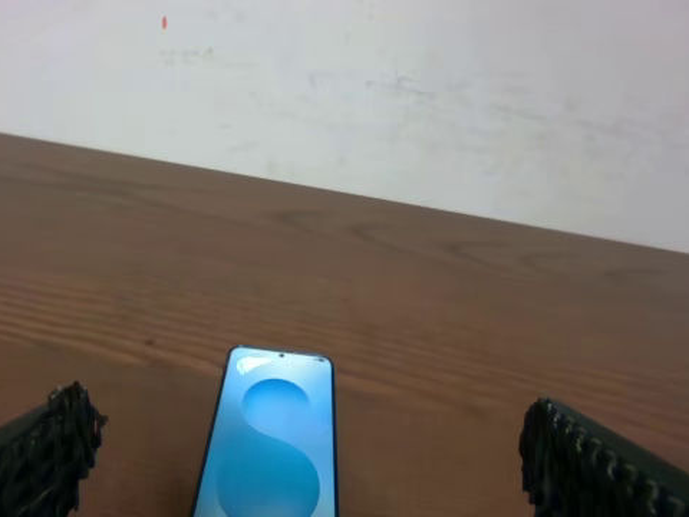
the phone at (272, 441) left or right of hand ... Left
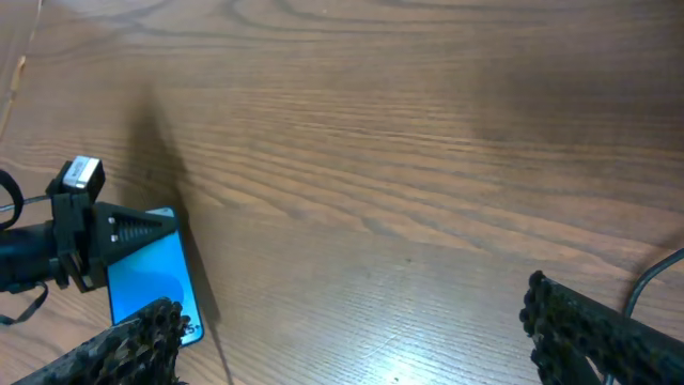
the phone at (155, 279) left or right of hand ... Left
